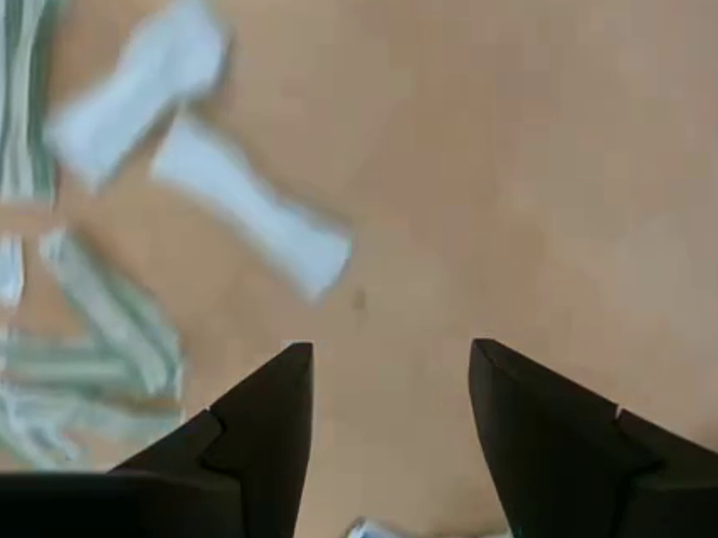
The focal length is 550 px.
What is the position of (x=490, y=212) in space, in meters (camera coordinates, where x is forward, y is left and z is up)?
(0.221, -0.052, 0.023)

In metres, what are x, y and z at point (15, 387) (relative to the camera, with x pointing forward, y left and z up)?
(0.263, 0.172, -0.059)

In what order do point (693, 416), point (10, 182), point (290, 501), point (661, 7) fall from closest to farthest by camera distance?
point (290, 501) → point (661, 7) → point (10, 182) → point (693, 416)

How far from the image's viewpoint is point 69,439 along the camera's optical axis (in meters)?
0.27

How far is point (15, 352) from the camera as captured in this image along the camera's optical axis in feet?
0.83

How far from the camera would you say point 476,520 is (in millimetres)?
289

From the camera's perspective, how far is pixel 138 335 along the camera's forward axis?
24.4 cm

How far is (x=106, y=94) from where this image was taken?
20.4cm

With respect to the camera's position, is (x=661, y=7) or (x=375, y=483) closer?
(x=661, y=7)

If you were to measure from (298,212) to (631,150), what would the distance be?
5.11 inches

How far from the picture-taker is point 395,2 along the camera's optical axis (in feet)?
0.62

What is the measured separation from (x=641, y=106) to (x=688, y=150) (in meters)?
0.03

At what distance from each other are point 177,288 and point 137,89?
0.09 metres

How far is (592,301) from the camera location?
235 mm

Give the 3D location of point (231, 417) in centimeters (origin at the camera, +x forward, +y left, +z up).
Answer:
(7.0, 1.7, -1.9)

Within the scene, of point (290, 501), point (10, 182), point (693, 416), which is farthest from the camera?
point (693, 416)

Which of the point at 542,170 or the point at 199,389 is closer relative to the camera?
the point at 542,170

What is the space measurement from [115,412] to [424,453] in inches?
6.10

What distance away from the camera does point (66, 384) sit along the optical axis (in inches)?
10.23

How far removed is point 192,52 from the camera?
7.74 inches

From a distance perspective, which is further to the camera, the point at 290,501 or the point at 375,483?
the point at 375,483

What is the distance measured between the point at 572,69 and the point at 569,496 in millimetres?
170

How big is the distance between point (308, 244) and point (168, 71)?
0.09m
